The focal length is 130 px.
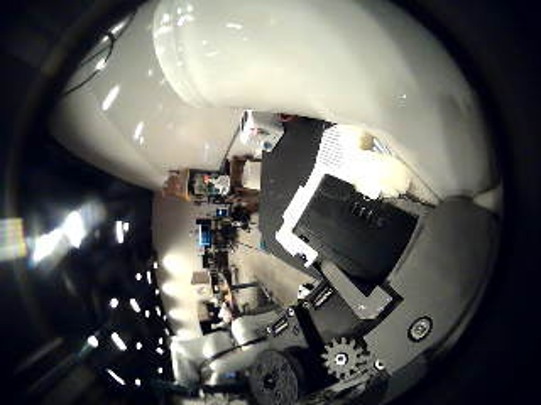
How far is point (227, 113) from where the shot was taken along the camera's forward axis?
83.8cm

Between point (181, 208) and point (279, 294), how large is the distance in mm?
5541

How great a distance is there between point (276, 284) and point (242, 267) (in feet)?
6.431

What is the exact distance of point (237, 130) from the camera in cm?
106.4

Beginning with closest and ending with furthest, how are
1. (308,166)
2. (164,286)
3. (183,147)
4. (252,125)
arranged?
(308,166), (252,125), (183,147), (164,286)

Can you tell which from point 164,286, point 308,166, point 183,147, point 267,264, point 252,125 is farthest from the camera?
point 164,286

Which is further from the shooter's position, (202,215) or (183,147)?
(202,215)

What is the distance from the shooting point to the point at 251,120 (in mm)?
539

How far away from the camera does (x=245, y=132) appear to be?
59.2 cm

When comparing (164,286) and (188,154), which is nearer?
(188,154)

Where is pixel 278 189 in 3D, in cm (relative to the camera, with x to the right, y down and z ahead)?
(4.6, -5.0, 62.2)

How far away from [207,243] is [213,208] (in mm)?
1840

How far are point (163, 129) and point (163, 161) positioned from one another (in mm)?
1022

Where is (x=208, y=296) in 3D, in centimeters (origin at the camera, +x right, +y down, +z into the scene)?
(-275.4, 443.1, 461.2)

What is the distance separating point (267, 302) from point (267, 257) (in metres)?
0.968

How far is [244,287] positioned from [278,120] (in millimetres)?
2772

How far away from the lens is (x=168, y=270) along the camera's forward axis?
431.0 centimetres

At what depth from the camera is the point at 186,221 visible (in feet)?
16.907

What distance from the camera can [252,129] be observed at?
1.835 feet

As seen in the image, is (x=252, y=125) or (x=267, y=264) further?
(x=267, y=264)

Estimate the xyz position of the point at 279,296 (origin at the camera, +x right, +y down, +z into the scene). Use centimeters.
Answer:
(17.7, 155.1, 174.1)

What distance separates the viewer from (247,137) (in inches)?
23.38

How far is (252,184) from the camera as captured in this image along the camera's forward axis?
1299 mm
